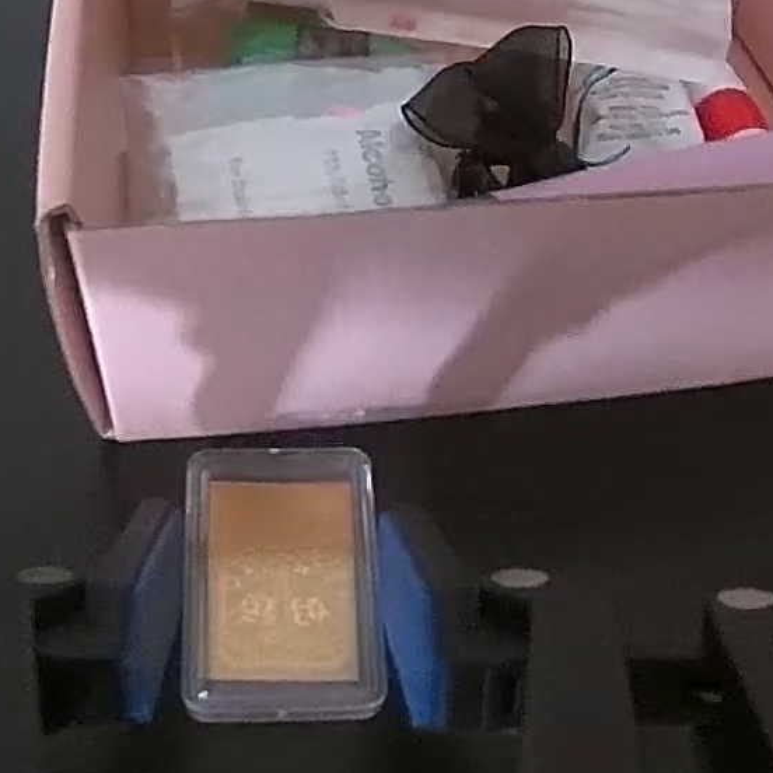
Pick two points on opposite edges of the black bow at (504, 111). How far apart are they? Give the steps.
Actual span ≈ 3.0 cm
Endpoints: (419, 133), (566, 96)
Span in the image = √((566 − 419)² + (133 − 96)²) = 152 px
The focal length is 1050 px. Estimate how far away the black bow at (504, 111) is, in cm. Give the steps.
Depth = focal length × actual span / span in the image = 1050 × 3.0 / 152 = 20.7 cm
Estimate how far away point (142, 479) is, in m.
0.18
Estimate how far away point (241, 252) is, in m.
0.15
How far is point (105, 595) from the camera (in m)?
0.10
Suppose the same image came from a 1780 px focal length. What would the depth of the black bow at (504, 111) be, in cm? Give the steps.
Depth = focal length × actual span / span in the image = 1780 × 3.0 / 152 = 35.1 cm
